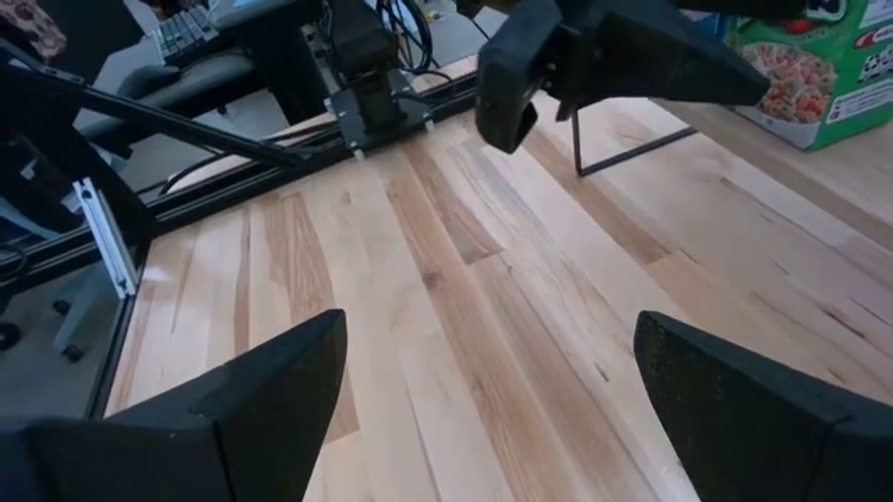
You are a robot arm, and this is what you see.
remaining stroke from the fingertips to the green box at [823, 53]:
11.9 cm
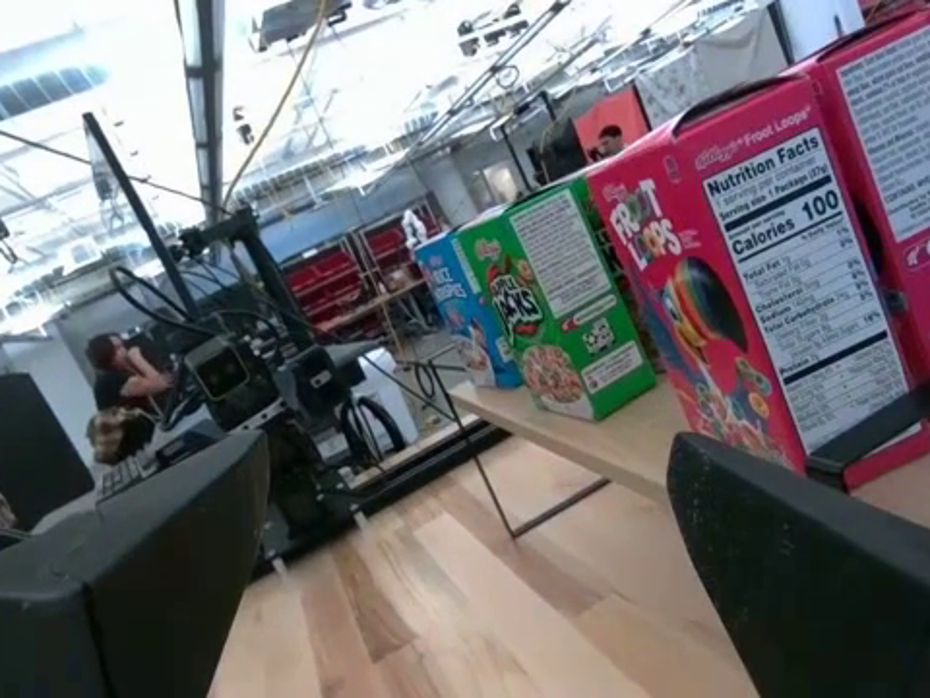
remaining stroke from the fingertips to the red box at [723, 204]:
8.4 cm
